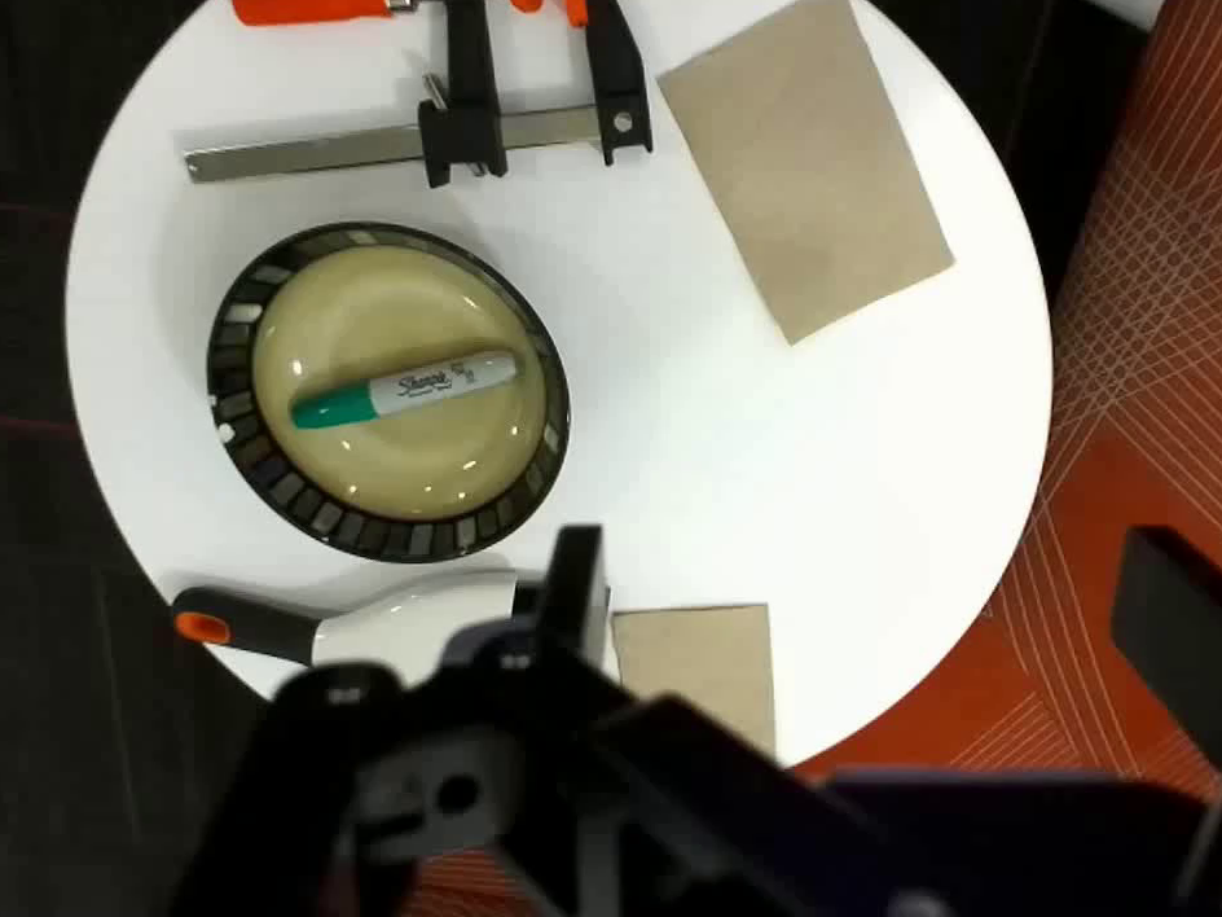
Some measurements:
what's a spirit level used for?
it's used to check whether a surface is perfectly horizontal or vertical.
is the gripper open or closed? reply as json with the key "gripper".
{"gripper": "open"}
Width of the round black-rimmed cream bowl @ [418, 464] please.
19.6 cm.
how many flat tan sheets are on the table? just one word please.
two
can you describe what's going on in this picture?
a round white table is seen from above, with a bar clamp, some tan sheets and a cream bowl with a dark patterned rim on it. a sharpie lies in the bowl, and a white object with a black and orange handle sits near the table's edge. part of a black gripper blocks the bottom of the view.
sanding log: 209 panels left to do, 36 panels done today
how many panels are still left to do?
there are 209 panels left to do.
